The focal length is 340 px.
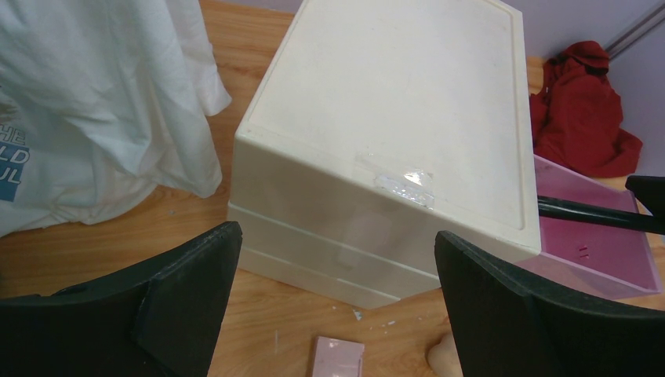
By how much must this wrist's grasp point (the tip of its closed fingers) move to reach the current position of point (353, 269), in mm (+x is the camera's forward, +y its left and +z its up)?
(121, -12, -43)

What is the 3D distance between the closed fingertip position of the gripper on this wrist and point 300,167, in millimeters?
38

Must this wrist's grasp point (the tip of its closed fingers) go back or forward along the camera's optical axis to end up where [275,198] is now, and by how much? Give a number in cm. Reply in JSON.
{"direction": "forward", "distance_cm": 4.9}

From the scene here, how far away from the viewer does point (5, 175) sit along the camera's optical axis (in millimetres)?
294

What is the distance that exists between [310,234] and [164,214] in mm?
212

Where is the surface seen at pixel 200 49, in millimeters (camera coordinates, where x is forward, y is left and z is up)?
(202, 83, 86)

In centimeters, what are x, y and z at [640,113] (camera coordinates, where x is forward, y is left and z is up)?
(71.4, -64.5, 16.8)

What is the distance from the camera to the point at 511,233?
0.180m

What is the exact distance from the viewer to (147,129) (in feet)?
0.641

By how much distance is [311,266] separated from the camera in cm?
29.0

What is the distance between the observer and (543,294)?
3.06 inches

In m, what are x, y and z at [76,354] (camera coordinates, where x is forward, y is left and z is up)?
(0.058, 0.045, -0.028)

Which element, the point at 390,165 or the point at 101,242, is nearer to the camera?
the point at 390,165

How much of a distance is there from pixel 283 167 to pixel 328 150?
24 millimetres

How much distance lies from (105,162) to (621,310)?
291mm

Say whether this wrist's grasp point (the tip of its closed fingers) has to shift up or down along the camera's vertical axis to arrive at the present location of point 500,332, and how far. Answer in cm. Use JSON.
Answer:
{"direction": "down", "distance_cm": 1.9}

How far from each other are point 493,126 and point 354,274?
0.155 meters

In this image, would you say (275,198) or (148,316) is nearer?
(148,316)

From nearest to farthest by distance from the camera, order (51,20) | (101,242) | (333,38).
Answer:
(51,20)
(333,38)
(101,242)

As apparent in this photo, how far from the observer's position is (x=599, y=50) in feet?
2.292

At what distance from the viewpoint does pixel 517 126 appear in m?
0.224

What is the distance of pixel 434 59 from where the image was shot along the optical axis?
22.8 cm

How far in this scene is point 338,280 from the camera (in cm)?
30.9

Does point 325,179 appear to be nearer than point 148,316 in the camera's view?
No

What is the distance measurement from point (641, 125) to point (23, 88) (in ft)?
3.203

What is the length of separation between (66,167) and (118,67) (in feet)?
0.610

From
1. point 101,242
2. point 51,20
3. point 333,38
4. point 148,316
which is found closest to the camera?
point 148,316
